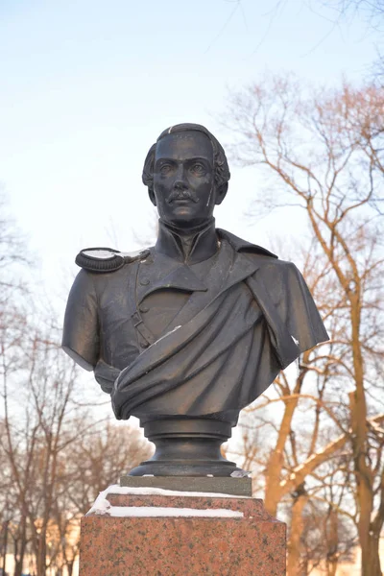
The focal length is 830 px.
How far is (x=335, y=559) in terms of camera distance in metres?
24.5

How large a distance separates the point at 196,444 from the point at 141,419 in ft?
1.04

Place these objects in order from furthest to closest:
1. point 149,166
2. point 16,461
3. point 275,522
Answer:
point 16,461 → point 149,166 → point 275,522

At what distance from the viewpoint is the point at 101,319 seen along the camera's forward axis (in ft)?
15.1

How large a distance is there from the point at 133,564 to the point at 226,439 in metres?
0.89

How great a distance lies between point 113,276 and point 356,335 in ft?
45.1

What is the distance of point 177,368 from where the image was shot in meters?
4.20

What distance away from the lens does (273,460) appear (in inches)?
763

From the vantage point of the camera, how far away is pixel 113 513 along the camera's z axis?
3975mm

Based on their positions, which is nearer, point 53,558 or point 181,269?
point 181,269

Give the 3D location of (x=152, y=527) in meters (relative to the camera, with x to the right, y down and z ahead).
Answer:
(-0.19, 1.12, 3.91)

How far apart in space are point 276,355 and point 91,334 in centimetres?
102

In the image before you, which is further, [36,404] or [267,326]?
[36,404]

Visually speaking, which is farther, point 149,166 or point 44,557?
point 44,557

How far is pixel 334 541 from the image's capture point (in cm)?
2498

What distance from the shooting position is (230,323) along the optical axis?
4.45m

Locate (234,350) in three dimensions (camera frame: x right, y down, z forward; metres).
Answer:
(0.22, 0.33, 4.39)

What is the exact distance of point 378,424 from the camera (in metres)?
18.5

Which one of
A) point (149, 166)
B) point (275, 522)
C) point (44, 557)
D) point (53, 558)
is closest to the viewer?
point (275, 522)

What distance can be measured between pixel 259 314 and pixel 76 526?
26841 millimetres

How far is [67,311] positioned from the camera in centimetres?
468

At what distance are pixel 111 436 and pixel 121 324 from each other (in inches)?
978

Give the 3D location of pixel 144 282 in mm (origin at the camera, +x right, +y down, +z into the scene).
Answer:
(-264, -29, 4641)
